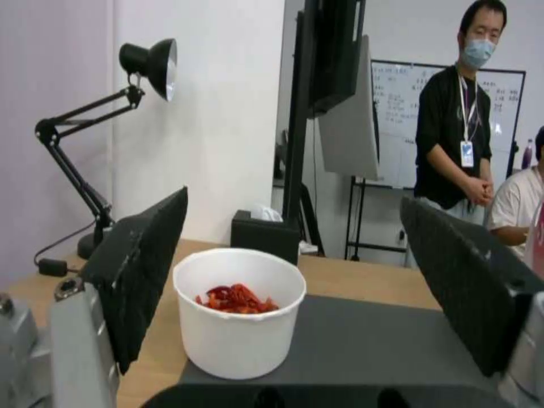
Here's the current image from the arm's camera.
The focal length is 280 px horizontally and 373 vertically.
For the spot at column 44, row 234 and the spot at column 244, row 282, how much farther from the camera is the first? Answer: 34.6 cm
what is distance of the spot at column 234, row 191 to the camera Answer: 91.0 cm
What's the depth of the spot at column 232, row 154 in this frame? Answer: 89.8 cm
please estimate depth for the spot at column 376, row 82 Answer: 274.3 cm
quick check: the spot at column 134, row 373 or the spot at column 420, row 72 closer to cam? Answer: the spot at column 134, row 373
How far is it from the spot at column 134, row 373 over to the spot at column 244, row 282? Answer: 23.8 cm
